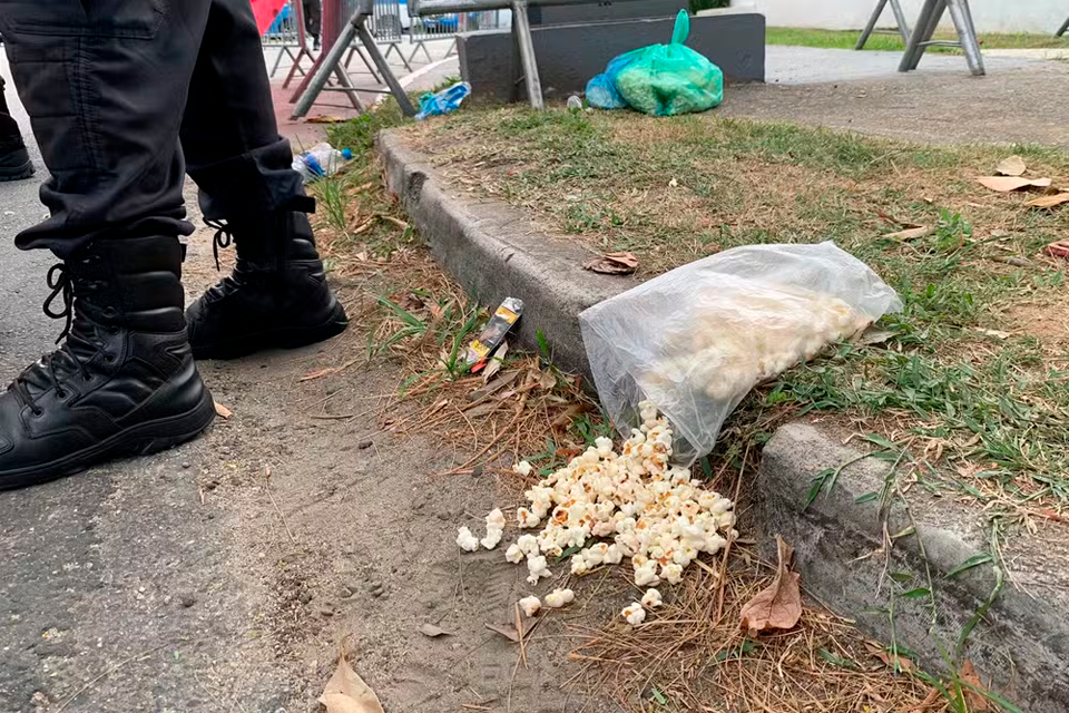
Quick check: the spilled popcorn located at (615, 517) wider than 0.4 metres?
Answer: no
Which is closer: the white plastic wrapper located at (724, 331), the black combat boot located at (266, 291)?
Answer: the white plastic wrapper
